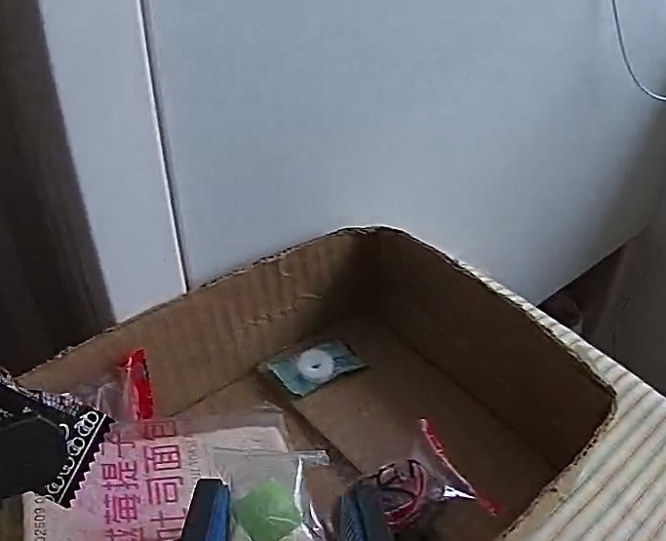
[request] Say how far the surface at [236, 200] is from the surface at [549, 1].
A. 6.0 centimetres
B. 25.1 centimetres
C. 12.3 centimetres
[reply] B. 25.1 centimetres
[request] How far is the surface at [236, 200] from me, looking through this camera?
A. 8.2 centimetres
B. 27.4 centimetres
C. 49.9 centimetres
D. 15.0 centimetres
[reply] B. 27.4 centimetres
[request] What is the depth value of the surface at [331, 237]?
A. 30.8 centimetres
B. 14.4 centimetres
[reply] A. 30.8 centimetres
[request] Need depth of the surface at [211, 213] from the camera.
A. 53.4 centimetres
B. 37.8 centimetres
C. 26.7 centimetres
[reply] C. 26.7 centimetres
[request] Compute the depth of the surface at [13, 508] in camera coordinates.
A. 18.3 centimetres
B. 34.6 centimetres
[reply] A. 18.3 centimetres
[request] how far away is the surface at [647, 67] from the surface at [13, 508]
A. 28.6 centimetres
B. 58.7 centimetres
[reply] B. 58.7 centimetres
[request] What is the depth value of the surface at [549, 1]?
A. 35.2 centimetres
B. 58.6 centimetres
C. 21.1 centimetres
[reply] A. 35.2 centimetres
